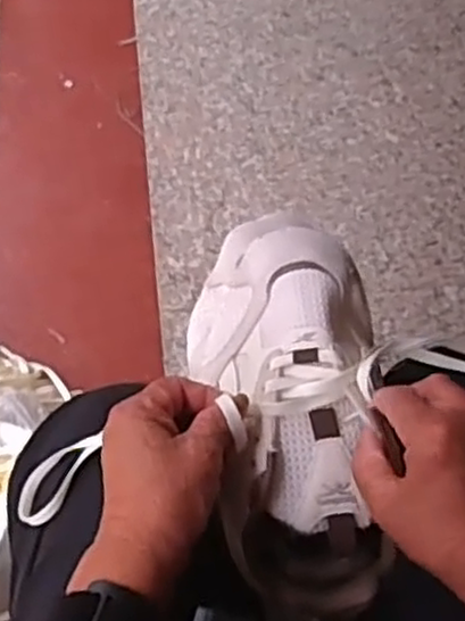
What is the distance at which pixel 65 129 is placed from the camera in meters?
1.139

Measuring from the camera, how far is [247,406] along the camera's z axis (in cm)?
46.4

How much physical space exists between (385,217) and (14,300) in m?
0.499

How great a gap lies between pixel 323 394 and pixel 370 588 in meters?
0.111

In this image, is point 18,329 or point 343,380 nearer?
point 343,380

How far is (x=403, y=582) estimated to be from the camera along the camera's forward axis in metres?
0.466

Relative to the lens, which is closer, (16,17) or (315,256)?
(315,256)

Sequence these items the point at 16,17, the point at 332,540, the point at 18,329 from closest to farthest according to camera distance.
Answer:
the point at 332,540
the point at 18,329
the point at 16,17

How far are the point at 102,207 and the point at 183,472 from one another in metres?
0.725

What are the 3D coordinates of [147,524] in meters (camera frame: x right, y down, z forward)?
(-0.042, 0.103, 0.392)

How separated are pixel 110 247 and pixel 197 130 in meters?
0.223

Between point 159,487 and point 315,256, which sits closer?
point 159,487

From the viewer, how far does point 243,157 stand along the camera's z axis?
3.674 feet

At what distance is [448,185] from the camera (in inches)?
43.61

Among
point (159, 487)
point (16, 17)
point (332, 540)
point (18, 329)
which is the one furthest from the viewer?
point (16, 17)

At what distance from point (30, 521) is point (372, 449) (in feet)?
0.690

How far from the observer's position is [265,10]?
126.1 centimetres

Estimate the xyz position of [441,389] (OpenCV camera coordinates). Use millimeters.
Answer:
(117, 44, 458)

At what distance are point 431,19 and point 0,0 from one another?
679mm

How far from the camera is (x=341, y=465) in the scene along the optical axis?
46.3 cm

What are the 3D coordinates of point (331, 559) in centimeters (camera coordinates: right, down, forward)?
(5.7, 14.3, 47.2)

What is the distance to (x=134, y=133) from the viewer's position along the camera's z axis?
1.136 meters

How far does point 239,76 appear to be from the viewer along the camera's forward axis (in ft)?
3.914
